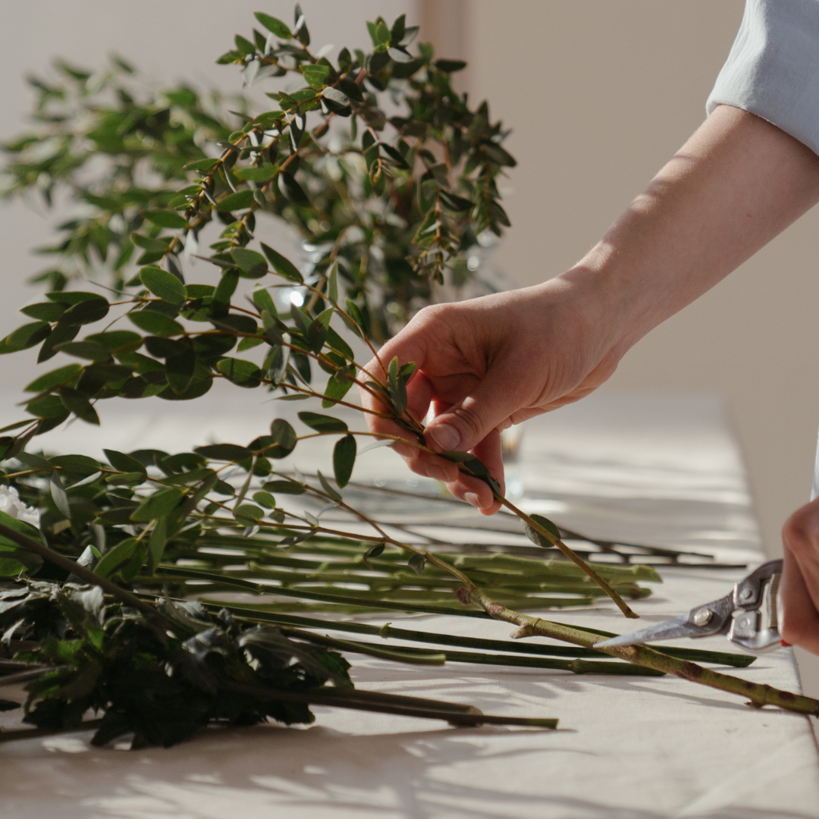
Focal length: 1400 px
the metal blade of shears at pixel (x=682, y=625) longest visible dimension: 6.6 cm.
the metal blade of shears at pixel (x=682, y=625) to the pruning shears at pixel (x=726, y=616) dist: 2.1 cm.
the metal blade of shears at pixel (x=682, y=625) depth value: 65.6 cm.
